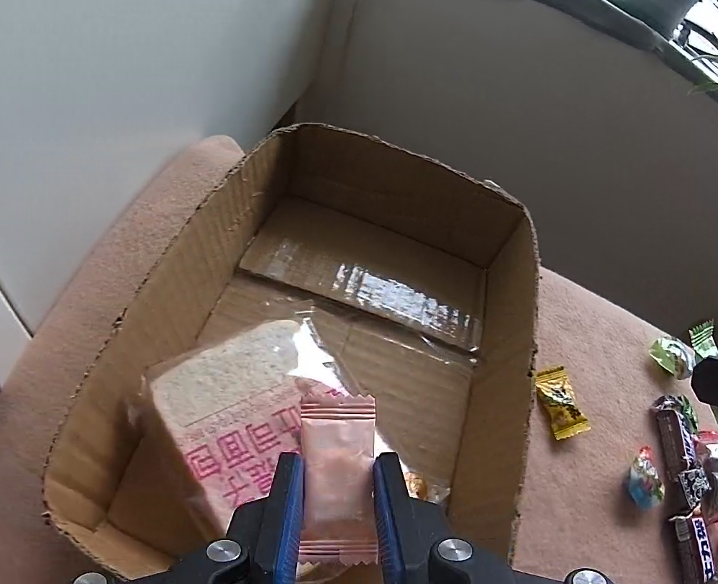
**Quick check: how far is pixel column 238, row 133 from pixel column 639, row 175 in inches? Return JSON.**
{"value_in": 25.3}

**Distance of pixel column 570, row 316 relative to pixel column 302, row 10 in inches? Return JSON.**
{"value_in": 18.4}

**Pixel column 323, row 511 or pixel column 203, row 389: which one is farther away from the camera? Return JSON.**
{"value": "pixel column 203, row 389"}

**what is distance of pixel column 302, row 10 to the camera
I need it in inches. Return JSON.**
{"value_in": 18.8}

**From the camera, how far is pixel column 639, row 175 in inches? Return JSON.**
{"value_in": 25.2}

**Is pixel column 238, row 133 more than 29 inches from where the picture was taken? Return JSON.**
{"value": false}

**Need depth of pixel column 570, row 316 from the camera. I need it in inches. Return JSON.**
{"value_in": 12.2}

